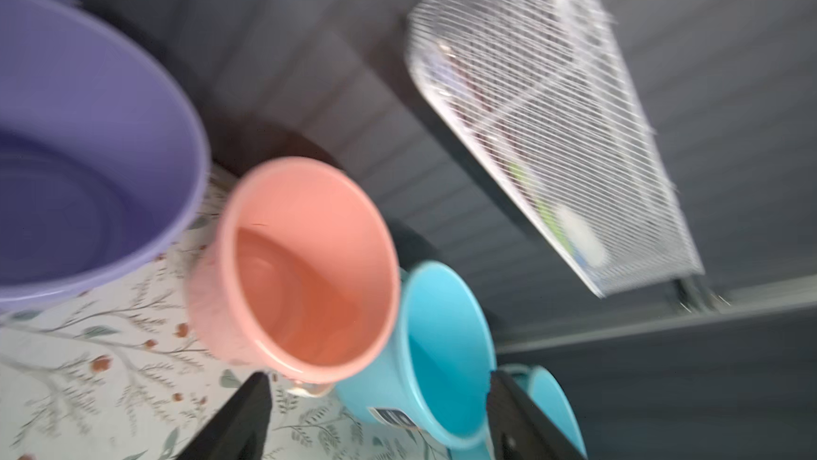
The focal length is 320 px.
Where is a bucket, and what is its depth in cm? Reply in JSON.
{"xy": [450, 373], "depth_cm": 49.2}
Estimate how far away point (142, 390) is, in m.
0.32
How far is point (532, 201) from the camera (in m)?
0.30
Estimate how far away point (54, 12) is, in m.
0.23
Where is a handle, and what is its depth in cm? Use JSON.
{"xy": [309, 390], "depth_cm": 28.2}
